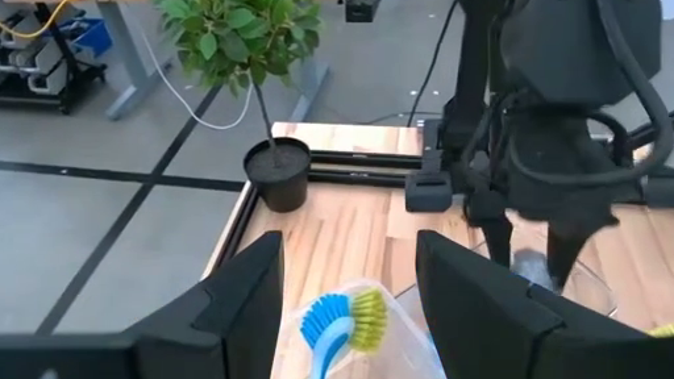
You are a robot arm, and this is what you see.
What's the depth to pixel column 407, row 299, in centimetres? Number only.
64.2

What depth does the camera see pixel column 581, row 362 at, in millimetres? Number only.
52

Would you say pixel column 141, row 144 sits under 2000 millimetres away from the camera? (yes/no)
no

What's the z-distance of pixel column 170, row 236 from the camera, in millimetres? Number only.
1901

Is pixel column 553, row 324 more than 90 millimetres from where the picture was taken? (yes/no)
no

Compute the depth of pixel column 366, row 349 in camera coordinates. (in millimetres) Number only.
457

